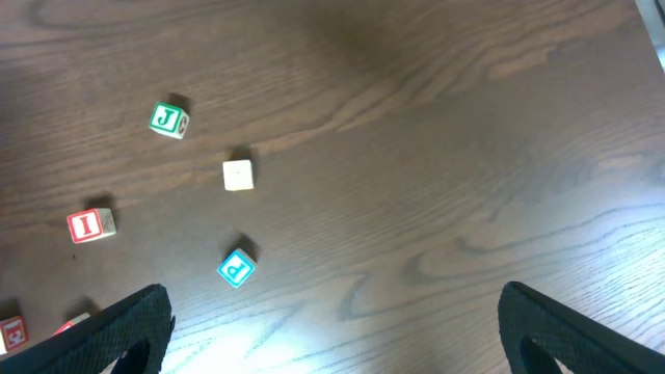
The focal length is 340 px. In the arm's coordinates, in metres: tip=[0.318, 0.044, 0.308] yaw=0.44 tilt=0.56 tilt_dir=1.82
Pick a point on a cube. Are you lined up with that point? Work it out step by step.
Cube: at (236, 268)
Spot straight below the gripper: (298, 244)
Gap right in the image: about -0.068 m
Gap up in the image: about -0.024 m
Image right, in the arm's axes = (cos(yaw), sin(yaw)) = (cos(0.44), sin(0.44)) = (0.905, 0.426)
Image up, in the arm's axes = (-sin(yaw), cos(yaw)) = (-0.426, 0.905)
Move = gap right * image right + gap up * image up = -0.068 * (0.905, 0.426) + (-0.024) * (-0.426, 0.905) = (-0.051, -0.051) m
Goal = tip + move = (0.318, 0.044) + (-0.051, -0.051) = (0.267, -0.007) m
Length of the move = sqrt((-0.051)^2 + (-0.051)^2) = 0.072 m
Lined up (within 0.02 m)? 0.072 >= 0.02, so no
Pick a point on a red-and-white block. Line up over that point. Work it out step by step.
Red-and-white block: at (17, 342)
Spot straight below the gripper: (298, 244)
Gap right in the image: about -0.291 m
Gap up in the image: about -0.101 m
Image right, in the arm's axes = (cos(yaw), sin(yaw)) = (cos(0.44), sin(0.44)) = (0.905, 0.426)
Image up, in the arm's axes = (-sin(yaw), cos(yaw)) = (-0.426, 0.905)
Move = gap right * image right + gap up * image up = -0.291 * (0.905, 0.426) + (-0.101) * (-0.426, 0.905) = (-0.220, -0.215) m
Goal = tip + move = (0.318, 0.044) + (-0.220, -0.215) = (0.098, -0.171) m
Length of the move = sqrt((-0.220)^2 + (-0.215)^2) = 0.308 m
Lined up before moving (within 0.02 m)? 0.308 >= 0.02, so no
